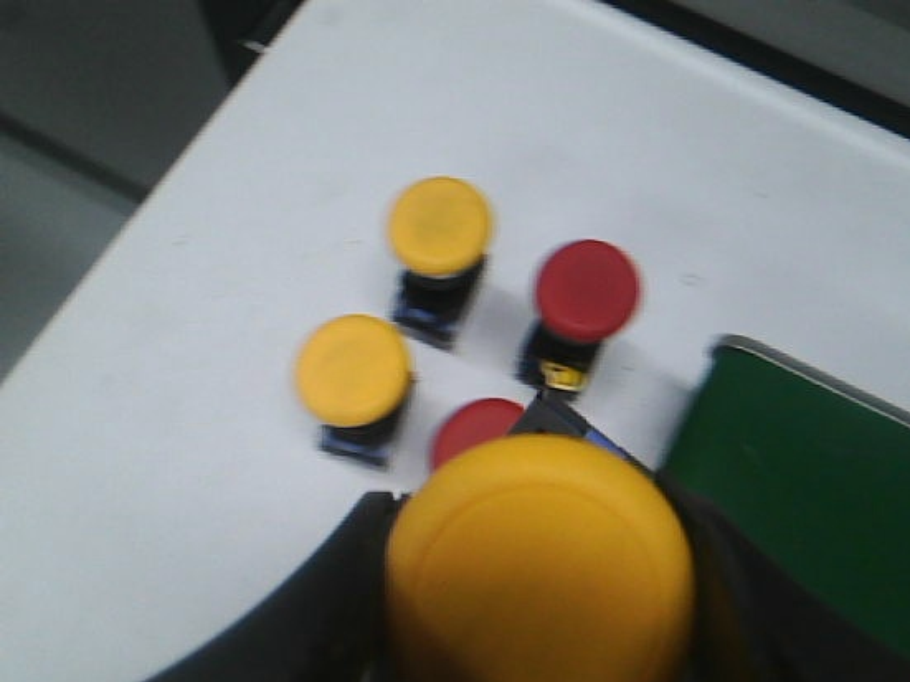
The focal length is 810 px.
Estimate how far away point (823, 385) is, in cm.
27.4
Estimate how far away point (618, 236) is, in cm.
36.8
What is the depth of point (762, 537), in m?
0.257
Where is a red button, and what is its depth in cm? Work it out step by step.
Pixel: (588, 279)
Opposite edges: (564, 337), (610, 244)
Size in the image = √((610 - 564)² + (337 - 244)²) = 104 px
True size ≈ 3.8 cm
Distance = focal length · true size / size in the image = 810 · 3.8 / 104 = 29.6 cm
